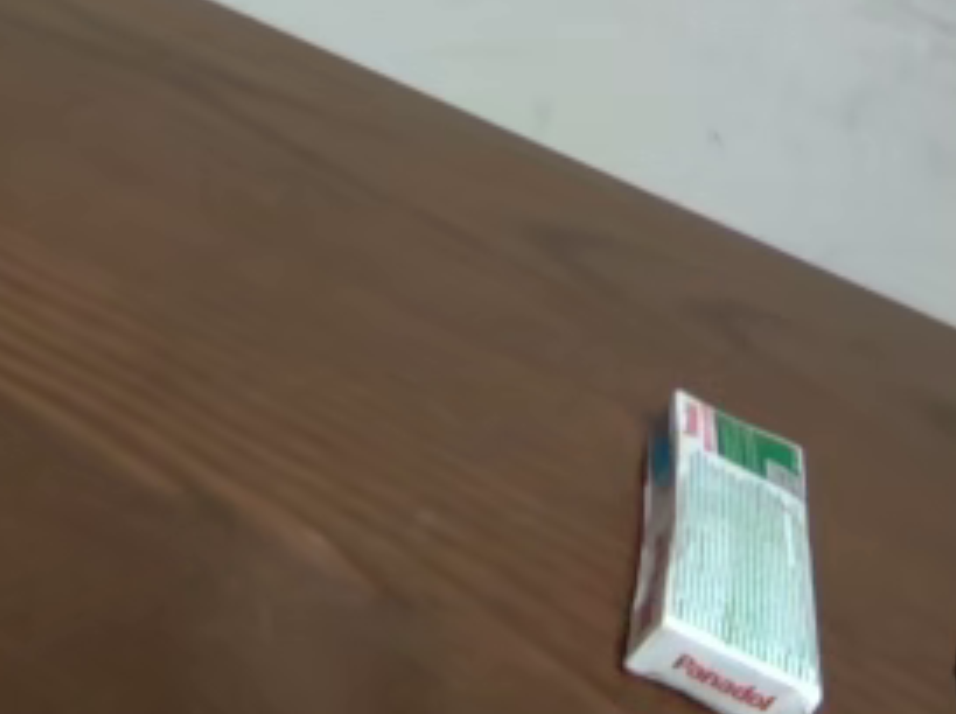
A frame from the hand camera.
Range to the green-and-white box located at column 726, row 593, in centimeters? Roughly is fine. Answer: 33 cm
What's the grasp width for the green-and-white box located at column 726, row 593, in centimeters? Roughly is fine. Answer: 5 cm
